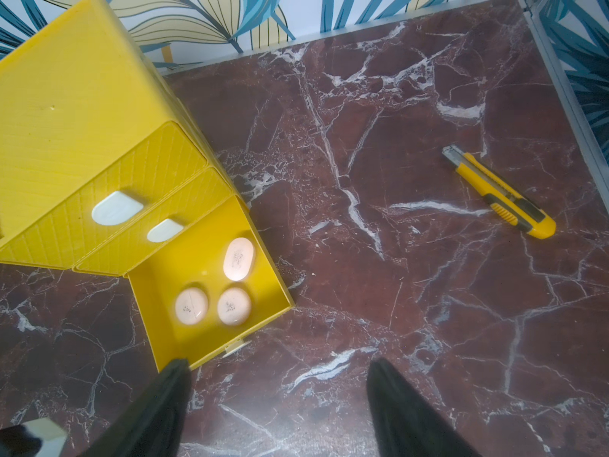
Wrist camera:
Guess the length of the drawer near (154, 168). In cm, please. 18.4
